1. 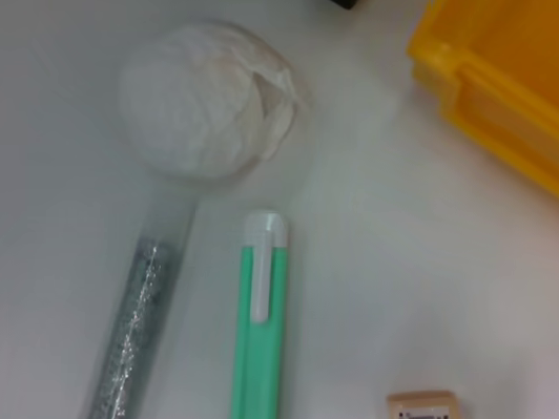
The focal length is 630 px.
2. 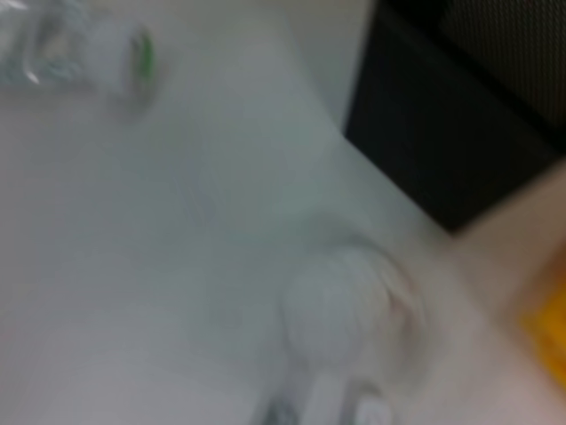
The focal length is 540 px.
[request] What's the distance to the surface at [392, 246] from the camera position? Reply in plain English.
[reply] The estimated depth of the surface at [392, 246] from the camera is 24.9 centimetres.
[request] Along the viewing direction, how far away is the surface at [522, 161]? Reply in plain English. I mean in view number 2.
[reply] The camera is separated from the surface at [522, 161] by 16.7 centimetres.
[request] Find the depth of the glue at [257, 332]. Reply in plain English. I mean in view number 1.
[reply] From where the picture was taken, the glue at [257, 332] is about 21.2 centimetres away.
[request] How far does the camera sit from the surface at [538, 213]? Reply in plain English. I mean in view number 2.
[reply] The distance between the lens and the surface at [538, 213] is 25.1 centimetres.
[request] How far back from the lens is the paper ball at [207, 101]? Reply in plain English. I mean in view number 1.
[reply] The camera is separated from the paper ball at [207, 101] by 20.7 centimetres.
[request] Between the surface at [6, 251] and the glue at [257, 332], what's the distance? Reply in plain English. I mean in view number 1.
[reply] A string stretched from the surface at [6, 251] to the glue at [257, 332] would measure 9.5 centimetres.
